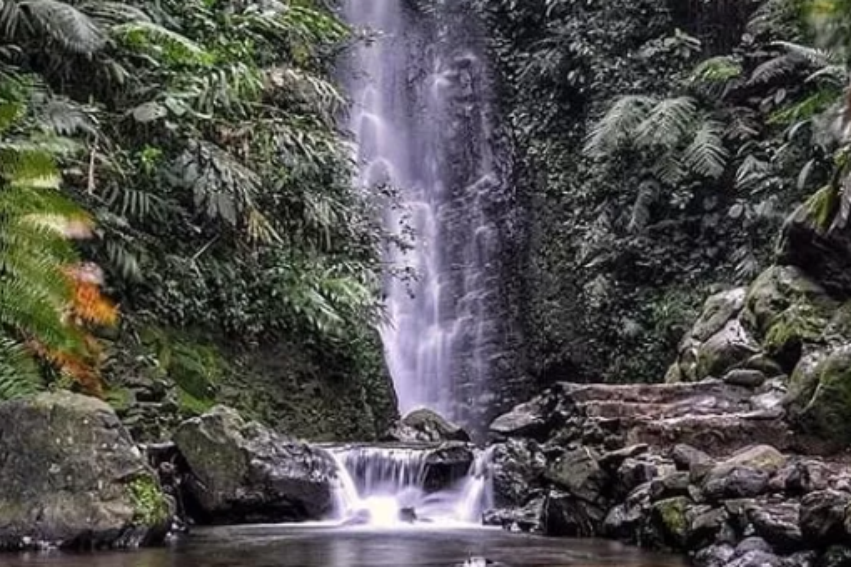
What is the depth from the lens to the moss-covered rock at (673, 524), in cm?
640.6
